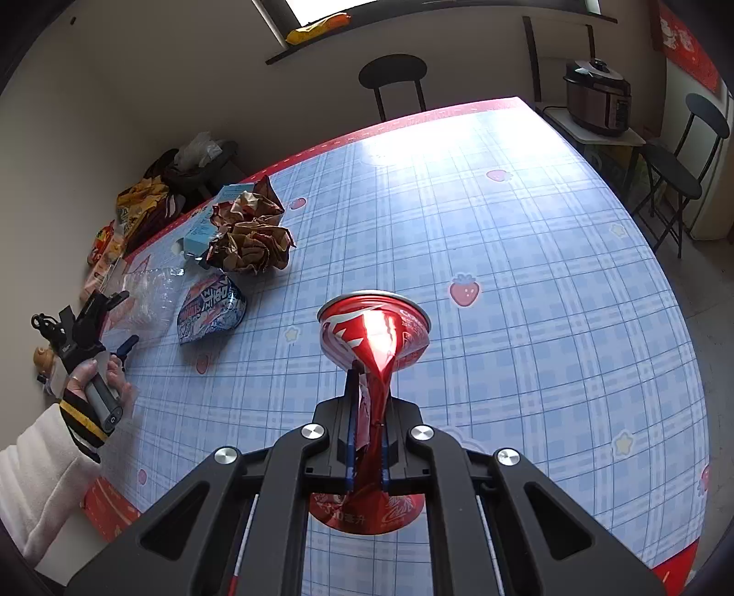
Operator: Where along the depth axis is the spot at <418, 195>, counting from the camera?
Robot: ~29.5 cm
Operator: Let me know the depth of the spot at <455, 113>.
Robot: ~37.0 cm
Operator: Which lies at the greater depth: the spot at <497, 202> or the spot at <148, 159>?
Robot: The spot at <148, 159>
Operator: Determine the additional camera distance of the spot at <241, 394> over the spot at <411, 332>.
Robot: ~14.9 cm
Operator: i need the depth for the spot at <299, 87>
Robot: ~87.3 cm
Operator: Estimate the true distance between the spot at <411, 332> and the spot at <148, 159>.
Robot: ~159.1 cm
